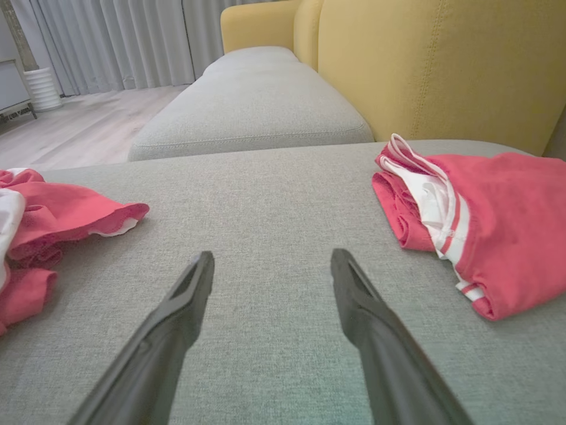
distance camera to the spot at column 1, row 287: 165 millimetres
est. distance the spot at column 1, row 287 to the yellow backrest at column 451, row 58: 644 millimetres
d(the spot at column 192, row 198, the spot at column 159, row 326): 230 millimetres
